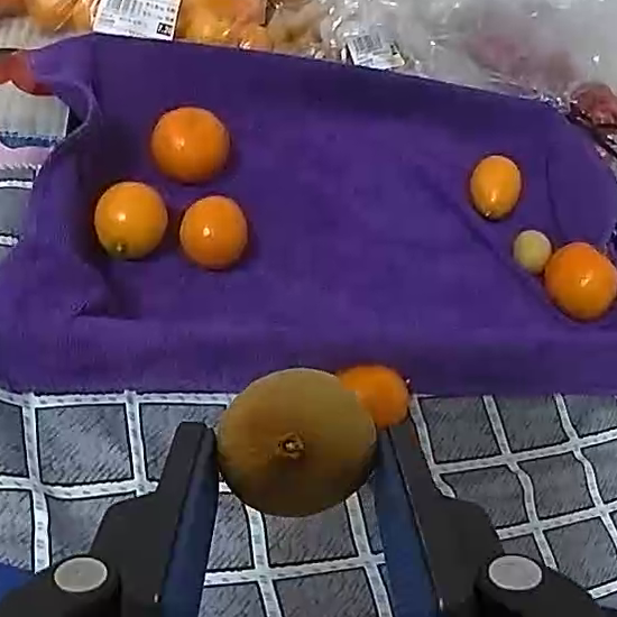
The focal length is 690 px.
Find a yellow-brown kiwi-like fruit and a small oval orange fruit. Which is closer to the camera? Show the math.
Yellow-brown kiwi-like fruit: pixel (295, 443), depth ~ 11.2 cm
Small oval orange fruit: pixel (127, 215), depth ~ 30.0 cm
Compare the depths: 11.2 < 30.0
Closer to the camera: yellow-brown kiwi-like fruit
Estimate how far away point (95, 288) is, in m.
0.26
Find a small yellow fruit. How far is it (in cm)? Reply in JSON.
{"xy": [532, 246], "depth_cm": 37.8}
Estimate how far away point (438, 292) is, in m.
0.36
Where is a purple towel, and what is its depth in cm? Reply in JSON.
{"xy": [370, 256], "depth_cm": 36.2}
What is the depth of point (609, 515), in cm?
29.6
